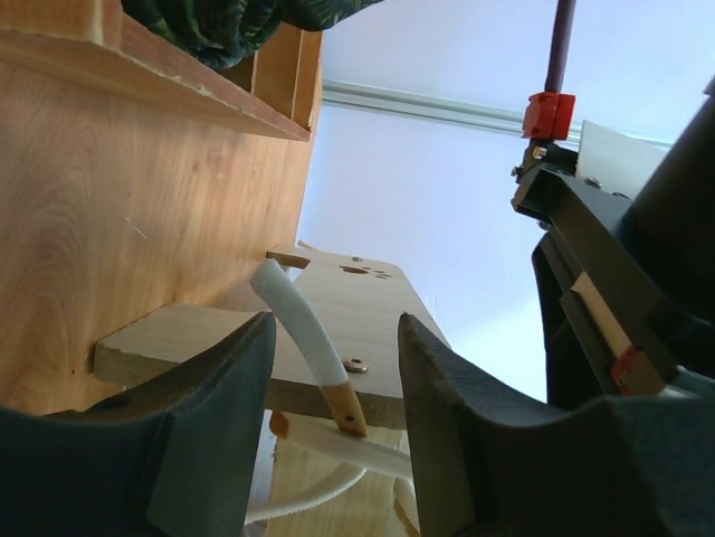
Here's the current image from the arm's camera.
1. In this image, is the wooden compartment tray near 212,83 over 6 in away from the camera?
no
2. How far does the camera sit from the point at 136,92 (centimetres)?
12.4 cm
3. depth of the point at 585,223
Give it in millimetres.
109 mm
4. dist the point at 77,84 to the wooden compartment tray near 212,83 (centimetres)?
5.4 cm
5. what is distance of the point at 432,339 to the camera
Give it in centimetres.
11.6 cm
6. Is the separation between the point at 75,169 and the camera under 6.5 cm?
no
